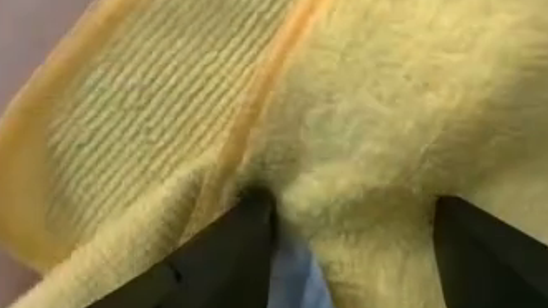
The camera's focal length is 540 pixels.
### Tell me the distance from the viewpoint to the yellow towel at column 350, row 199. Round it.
11 centimeters, roughly.

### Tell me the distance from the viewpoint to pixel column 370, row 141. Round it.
10 centimeters, roughly.

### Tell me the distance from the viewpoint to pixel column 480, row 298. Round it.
8 centimeters, roughly.

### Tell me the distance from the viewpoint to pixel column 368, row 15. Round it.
11 centimeters, roughly.

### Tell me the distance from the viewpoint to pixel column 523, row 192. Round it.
11 centimeters, roughly.

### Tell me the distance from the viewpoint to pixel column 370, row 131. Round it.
10 centimeters, roughly.

